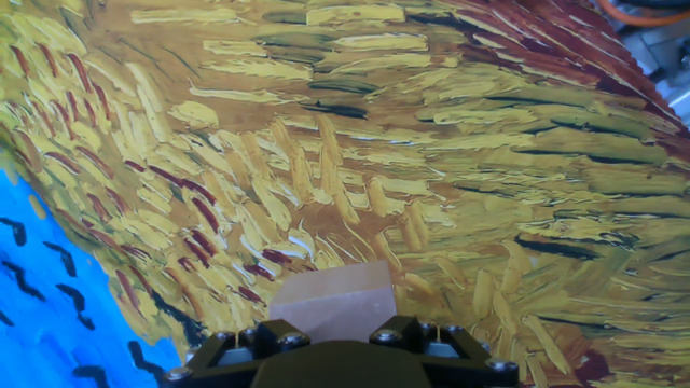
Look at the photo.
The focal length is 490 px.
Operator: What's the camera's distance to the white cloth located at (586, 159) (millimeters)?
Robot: no white cloth visible
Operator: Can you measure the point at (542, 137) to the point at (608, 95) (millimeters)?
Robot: ~55 millimeters
